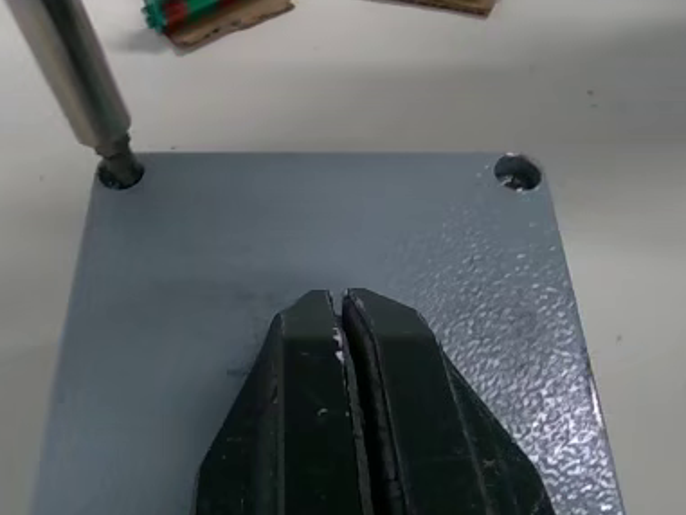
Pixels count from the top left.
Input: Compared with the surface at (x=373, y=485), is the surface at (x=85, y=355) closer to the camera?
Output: no
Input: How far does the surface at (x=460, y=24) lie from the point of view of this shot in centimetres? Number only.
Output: 23.5
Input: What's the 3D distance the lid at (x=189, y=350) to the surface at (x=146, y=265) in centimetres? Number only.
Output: 1.7
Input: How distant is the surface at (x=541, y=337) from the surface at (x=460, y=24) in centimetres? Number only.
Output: 15.6
